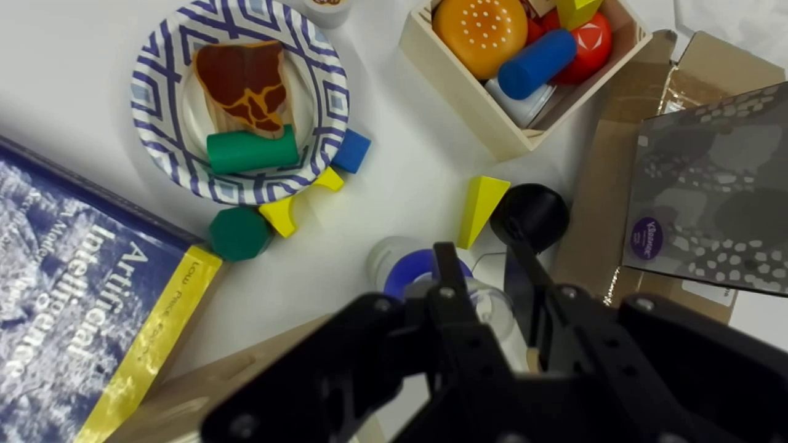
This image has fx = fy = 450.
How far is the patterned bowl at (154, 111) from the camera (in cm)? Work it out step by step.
Physical size ≈ 14.9 cm
Opposite edges: (131, 103), (349, 103)
Apparent size = 349 - 131 = 218 px
Distance from the camera = focal length * physical size / apparent size = 450 * 14.9 / 218 = 30.8 cm
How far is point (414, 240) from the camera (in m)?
0.37
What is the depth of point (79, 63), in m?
0.34
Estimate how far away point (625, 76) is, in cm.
37.5
